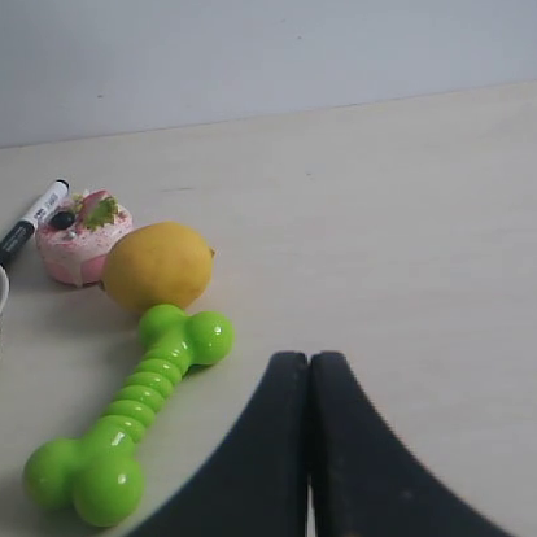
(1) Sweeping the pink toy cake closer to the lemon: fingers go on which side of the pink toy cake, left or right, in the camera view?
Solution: Left.
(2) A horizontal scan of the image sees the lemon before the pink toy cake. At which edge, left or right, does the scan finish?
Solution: Left.
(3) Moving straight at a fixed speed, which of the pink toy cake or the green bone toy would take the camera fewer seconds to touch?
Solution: The green bone toy.
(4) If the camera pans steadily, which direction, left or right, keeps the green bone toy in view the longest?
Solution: Left.
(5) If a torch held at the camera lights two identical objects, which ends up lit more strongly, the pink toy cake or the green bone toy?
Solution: The green bone toy.
